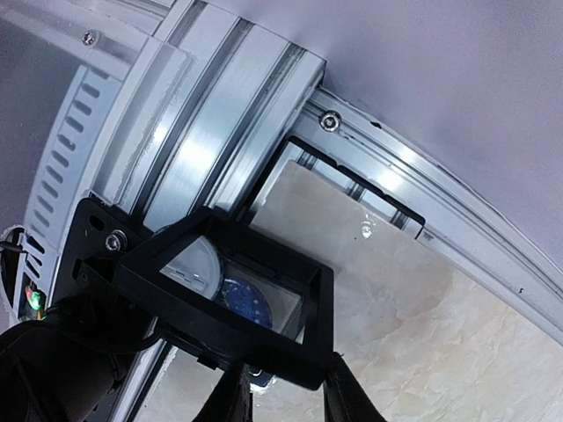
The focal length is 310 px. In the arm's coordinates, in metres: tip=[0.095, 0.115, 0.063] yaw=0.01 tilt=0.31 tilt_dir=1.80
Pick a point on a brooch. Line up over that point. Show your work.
Brooch: at (246, 300)
Where the gripper would land: (292, 301)
Error right in the picture ≈ -0.021 m
Error up in the picture ≈ 0.002 m
Picture right, in the arm's axes = (cos(yaw), sin(yaw)) = (cos(0.01), sin(0.01)) = (1.000, 0.010)
Picture up, in the arm's axes = (-sin(yaw), cos(yaw)) = (-0.010, 1.000)
Move = error right × picture right + error up × picture up = -0.021 × (1.000, 0.010) + 0.002 × (-0.010, 1.000) = (-0.021, 0.002) m
Goal = tip + move = (0.095, 0.115) + (-0.021, 0.002) = (0.074, 0.117) m
Distance to move = √((-0.021)² + 0.002²) = 0.021 m
Lined up already (within 0.02 m)? 0.021 ≥ 0.02, so no
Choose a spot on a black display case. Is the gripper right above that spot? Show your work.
Black display case: at (211, 321)
Where the gripper would land: (292, 301)
Error right in the picture ≈ -0.019 m
Error up in the picture ≈ 0.023 m (measured in the arm's xy plane; from this camera angle, the point appears below the landing spot)
Picture right, in the arm's axes = (cos(yaw), sin(yaw)) = (cos(0.01), sin(0.01)) = (1.000, 0.010)
Picture up, in the arm's axes = (-sin(yaw), cos(yaw)) = (-0.010, 1.000)
Move = error right × picture right + error up × picture up = -0.019 × (1.000, 0.010) + 0.023 × (-0.010, 1.000) = (-0.019, 0.023) m
Goal = tip + move = (0.095, 0.115) + (-0.019, 0.023) = (0.076, 0.138) m
Distance to move = √((-0.019)² + 0.023²) = 0.030 m
Lined up (within 0.02 m)? 0.030 ≥ 0.02, so no
